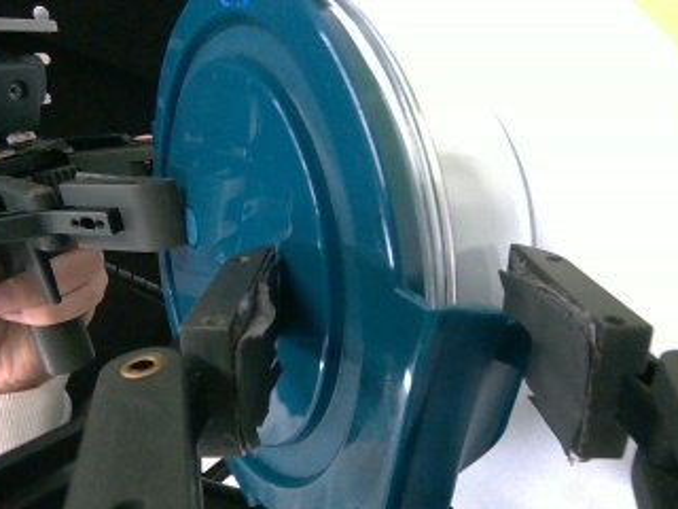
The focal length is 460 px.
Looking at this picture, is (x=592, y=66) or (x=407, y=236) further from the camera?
(x=592, y=66)

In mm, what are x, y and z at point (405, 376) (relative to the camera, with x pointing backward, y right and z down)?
(-69, 10, 18)

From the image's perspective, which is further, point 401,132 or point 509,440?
point 509,440

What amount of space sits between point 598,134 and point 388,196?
9.8 cm

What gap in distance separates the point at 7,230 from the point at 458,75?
0.17m

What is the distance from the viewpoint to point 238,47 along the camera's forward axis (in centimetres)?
10.9

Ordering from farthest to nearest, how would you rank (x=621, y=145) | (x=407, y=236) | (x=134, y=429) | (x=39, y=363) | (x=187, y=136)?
(x=39, y=363) > (x=187, y=136) > (x=621, y=145) > (x=407, y=236) > (x=134, y=429)

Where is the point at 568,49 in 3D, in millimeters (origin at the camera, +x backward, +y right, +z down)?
(-148, 76, -67)

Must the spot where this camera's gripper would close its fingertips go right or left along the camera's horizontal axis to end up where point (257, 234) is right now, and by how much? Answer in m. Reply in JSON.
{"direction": "left", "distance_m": 0.032}

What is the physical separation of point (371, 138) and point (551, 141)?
0.10 meters

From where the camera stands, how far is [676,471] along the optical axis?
0.194 feet

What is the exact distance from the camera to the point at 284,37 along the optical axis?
3.53 inches

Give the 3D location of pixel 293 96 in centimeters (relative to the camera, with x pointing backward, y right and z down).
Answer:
(-9.0, -0.9, -3.1)

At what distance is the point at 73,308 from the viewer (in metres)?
0.22

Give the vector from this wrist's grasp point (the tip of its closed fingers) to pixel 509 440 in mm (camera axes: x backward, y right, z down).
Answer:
(-27, 40, 50)

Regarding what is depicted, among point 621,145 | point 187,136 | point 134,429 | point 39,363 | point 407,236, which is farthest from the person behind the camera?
point 39,363

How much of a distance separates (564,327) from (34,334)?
245 mm

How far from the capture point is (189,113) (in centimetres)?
15.2

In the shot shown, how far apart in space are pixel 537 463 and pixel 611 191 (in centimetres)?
8.1

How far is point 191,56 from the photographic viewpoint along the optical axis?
14.1 centimetres

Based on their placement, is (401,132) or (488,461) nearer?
(401,132)

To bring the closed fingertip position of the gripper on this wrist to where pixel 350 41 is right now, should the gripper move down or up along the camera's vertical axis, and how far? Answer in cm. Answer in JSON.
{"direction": "up", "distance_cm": 4.3}

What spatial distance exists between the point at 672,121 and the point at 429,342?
0.11 meters

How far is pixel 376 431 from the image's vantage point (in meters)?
0.08

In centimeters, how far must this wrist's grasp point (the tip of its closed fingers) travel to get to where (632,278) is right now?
6.7

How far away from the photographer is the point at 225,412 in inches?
2.63

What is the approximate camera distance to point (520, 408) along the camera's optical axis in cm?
13.8
